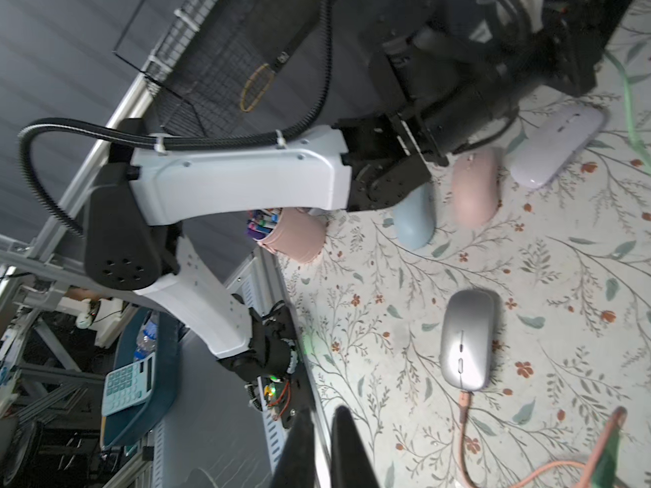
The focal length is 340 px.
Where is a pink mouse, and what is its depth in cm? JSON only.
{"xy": [475, 168], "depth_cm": 45.9}
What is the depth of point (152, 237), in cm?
29.4
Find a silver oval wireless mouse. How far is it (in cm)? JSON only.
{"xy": [465, 329], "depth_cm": 39.5}
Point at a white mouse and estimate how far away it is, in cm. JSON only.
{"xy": [558, 140], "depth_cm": 40.5}
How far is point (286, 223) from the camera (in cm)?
60.2
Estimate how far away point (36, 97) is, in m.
0.51
